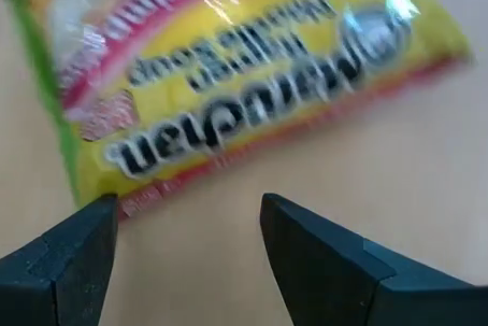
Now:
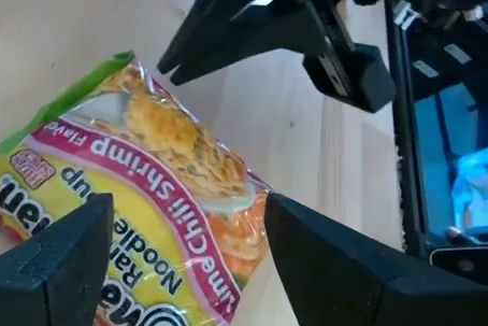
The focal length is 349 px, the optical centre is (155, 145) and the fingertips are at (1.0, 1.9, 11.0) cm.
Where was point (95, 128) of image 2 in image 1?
[93, 26]
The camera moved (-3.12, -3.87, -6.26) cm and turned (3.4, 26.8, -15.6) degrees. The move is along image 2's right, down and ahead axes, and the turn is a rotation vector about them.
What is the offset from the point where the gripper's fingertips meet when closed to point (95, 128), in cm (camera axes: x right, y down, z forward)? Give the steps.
In image 1: (93, 26)
Lens distortion: small
Without the rotation = (93, 26) rotated by (-3.4, -26.8, 15.6) degrees = (-58, -11)
Parallax in x = -58 - 95 = -153 px
Pixels from centre = -58 - 155 = -213 px
Depth = (focal length * move right - pixels from centre * move ahead) / parallax = (349 * (-3.12) - (-213) * (-6.26)) / (-153) = (-1088.88 - 1333.38) / (-153) = -2422.26 / (-153) = 15.8 cm
Right of the camera = (x - centre x) * depth / focal length = (95 - 155) * 15.8 / 349 = -2.7 cm
Down from the camera = (y - centre y) * depth / focal length = (128 - 145) * 15.8 / 349 = -0.8 cm
From the fingertips = (right, down, depth) - fingertips = (-2.7, -0.8, 15.8) - (1.0, 1.9, 11.0) = (-3.7, -2.7, 4.8) cm
Between the fingers? no
